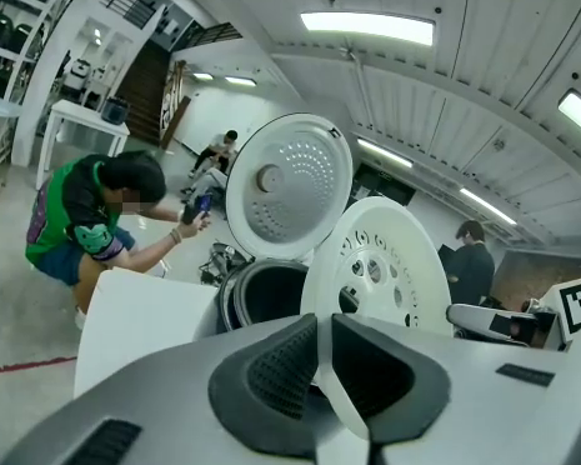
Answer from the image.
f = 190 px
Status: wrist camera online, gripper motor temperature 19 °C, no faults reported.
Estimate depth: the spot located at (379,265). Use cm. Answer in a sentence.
I'd say 17.5 centimetres.
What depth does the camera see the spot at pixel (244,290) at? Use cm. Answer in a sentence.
I'd estimate 24.8 centimetres.
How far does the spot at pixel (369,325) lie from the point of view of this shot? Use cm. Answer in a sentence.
It's about 9.0 centimetres away.
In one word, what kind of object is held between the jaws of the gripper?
Strainer
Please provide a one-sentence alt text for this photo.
A gripper holds a white perforated strainer beside an open pot with a raised lid, while a crouching person in a green and black shirt holds up a phone.
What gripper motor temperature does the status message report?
The reported gripper motor temperature is 19 °C.
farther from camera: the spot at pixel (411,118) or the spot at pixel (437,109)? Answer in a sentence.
I think the spot at pixel (411,118).
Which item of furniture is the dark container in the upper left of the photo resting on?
The dark container is on a white table.
